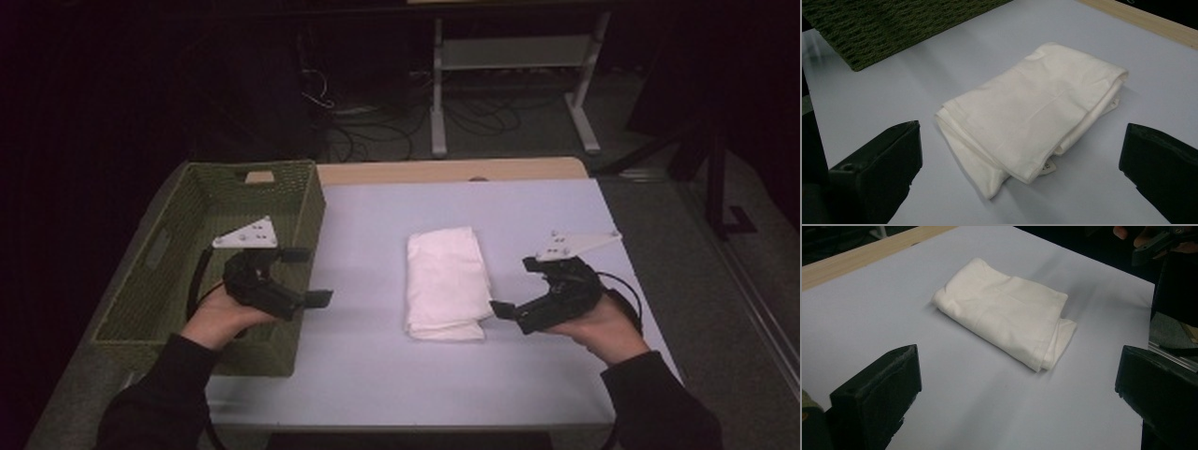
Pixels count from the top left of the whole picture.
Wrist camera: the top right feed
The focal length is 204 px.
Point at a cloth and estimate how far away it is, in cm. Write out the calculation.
Location: (1036, 106)
Edges: (958, 161), (1117, 66)
Size in pixels = sqrt((1117 - 958)^2 + (161 - 66)^2) = 185 px
Physical size: about 21.5 cm
Depth = focal length * physical size / size in pixels = 204 * 21.5 / 185 = 23.7 cm
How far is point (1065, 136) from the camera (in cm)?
19.7
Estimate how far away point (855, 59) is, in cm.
32.6
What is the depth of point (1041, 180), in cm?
21.2
